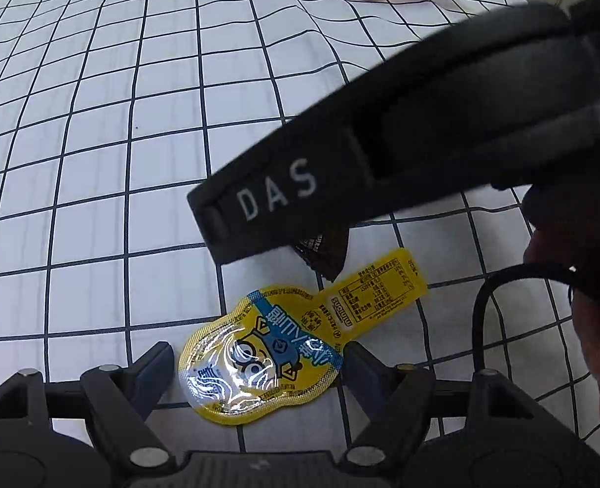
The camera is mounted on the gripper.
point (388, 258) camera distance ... 6.8 in.
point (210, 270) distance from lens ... 6.8 in.
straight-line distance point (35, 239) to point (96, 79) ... 5.1 in.
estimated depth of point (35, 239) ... 6.7 in.
